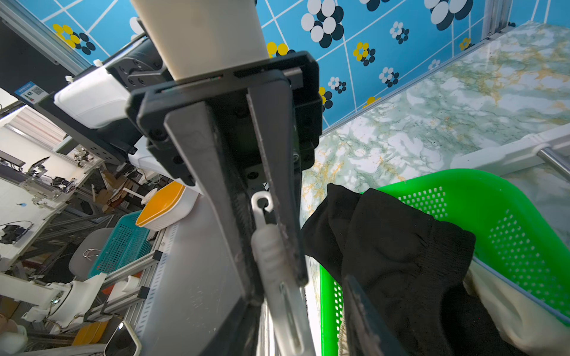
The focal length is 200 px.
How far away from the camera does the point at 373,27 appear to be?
0.54m

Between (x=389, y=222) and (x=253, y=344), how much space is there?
0.23 metres

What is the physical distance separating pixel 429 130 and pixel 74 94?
2.057 feet

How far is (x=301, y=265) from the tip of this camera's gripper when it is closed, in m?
0.03

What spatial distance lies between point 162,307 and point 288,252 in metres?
0.68

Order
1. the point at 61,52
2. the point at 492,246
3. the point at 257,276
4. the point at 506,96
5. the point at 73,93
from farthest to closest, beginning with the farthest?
the point at 61,52
the point at 506,96
the point at 492,246
the point at 73,93
the point at 257,276

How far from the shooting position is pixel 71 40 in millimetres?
491

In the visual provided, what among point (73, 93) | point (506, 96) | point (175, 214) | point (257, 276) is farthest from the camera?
point (175, 214)

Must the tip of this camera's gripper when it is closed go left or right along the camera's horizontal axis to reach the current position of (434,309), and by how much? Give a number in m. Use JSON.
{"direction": "right", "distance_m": 0.135}

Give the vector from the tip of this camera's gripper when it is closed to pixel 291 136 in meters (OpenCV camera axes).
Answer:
(-0.003, -0.066, -0.005)

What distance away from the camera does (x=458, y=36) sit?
580 millimetres

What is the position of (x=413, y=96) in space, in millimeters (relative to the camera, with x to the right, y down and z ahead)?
(328, -203, 557)

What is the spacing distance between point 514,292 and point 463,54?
624 millimetres

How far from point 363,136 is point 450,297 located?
41.7cm

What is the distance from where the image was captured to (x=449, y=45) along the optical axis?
59.5 centimetres

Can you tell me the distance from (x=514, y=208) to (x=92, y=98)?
526 millimetres

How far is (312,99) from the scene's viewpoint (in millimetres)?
128

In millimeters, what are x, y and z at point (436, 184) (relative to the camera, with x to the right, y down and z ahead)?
(213, 14, 302)

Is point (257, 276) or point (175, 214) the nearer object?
point (257, 276)

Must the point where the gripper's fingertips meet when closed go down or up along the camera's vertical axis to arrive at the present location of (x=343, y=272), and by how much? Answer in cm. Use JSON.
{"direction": "down", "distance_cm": 7.5}

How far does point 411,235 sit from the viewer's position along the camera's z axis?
0.24 meters

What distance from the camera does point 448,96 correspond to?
500 mm

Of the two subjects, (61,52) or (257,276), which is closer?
(257,276)

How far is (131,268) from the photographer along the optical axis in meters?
0.72

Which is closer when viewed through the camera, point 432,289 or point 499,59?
point 432,289

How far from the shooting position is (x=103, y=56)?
1.700 feet

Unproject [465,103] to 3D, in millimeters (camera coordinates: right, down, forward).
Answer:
(394, -153, 464)
